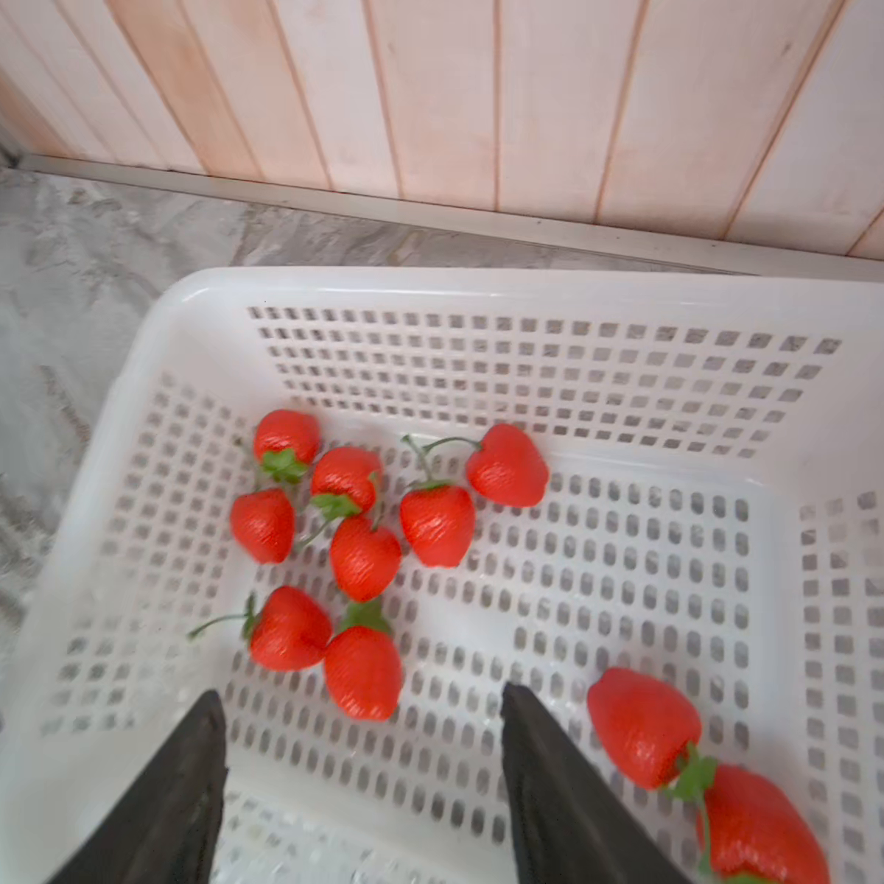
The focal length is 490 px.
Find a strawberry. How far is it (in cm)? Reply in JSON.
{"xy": [360, 658], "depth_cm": 23.8}
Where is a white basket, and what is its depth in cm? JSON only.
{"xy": [812, 532], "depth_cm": 22.9}
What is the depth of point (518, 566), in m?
0.266
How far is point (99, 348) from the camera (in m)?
0.419
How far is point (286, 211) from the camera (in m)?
0.416
